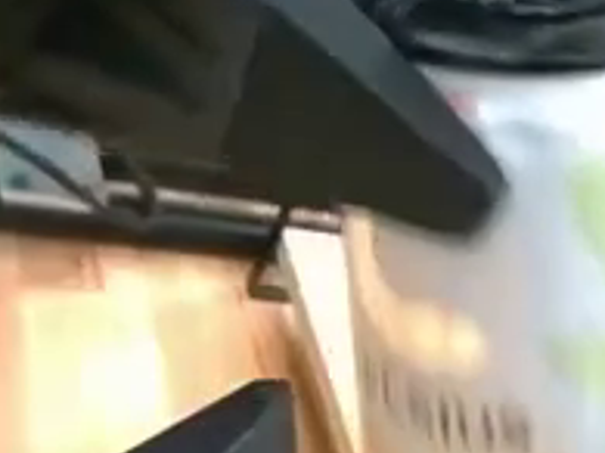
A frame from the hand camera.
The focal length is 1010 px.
Query: Please compute the straight-line distance between the blurred can at (528, 392) and the point at (538, 345). [meters] Tell me briefly.
Result: Estimated: 0.009 m.
Query: is the point at (107, 7) further away than 0.06 m from cam
Result: yes
Query: Find the difference in distance from the camera, the point at (252, 290) versus the blurred can at (528, 392). [meters] Tell me briefly.
Result: 0.418 m.
Query: Camera-to-point at (454, 234) range in meters? Tell me briefly.
Result: 0.132 m.
Query: Looking at this photo, what's the depth of the point at (401, 255) in meters? Tell me briefly.
Result: Looks like 0.142 m.
Query: What is the depth value of the point at (566, 398) in meters? Tell me briefly.
Result: 0.145 m, roughly.
